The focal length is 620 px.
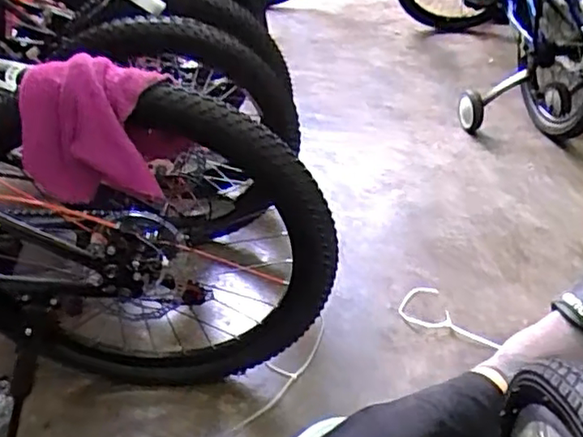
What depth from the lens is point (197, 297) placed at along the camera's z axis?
0.962m

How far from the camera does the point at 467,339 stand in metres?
1.085

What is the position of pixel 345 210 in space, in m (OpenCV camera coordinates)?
(0.120, -0.018, 1.382)

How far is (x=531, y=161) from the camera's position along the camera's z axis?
1.556m

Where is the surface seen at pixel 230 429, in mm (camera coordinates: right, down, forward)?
(-93, 321, 953)

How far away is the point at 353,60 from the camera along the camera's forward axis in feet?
6.457

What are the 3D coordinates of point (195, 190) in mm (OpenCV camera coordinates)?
(-190, -56, 1220)

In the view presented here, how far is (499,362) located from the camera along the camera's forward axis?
0.685 meters

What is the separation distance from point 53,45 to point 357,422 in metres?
0.876

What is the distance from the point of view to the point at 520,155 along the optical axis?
1.584 meters

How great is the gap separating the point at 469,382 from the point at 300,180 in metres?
0.296

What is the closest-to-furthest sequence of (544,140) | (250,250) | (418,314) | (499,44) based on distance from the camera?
(418,314) → (250,250) → (544,140) → (499,44)

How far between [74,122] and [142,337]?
530 millimetres

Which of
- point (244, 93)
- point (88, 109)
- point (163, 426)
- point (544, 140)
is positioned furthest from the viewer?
point (544, 140)

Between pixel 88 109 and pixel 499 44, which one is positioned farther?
pixel 499 44

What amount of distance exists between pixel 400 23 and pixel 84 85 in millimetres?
1802

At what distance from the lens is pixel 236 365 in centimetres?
96.9

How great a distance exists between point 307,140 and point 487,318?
668 millimetres

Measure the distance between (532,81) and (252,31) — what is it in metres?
0.951

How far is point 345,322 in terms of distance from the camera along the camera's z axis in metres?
1.125

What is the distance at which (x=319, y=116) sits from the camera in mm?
1783

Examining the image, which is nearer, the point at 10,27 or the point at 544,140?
the point at 10,27

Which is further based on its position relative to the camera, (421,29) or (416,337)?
(421,29)
